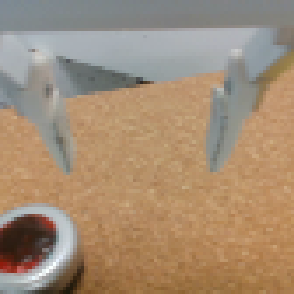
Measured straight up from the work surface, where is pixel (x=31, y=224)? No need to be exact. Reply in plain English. Its height is 4 cm.
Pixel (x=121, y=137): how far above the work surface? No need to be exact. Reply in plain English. Its height is 0 cm.
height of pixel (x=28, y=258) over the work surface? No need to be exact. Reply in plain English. It's 4 cm up.
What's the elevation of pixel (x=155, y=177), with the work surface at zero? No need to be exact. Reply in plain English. It's 0 cm up.
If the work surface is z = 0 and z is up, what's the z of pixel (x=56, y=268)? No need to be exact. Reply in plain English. Its height is 4 cm.
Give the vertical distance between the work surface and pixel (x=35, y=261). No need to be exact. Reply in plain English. It's 4 cm up.
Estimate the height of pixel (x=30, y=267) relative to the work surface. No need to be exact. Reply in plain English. Its height is 4 cm.
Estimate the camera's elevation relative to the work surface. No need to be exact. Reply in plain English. The camera is at 25 cm.
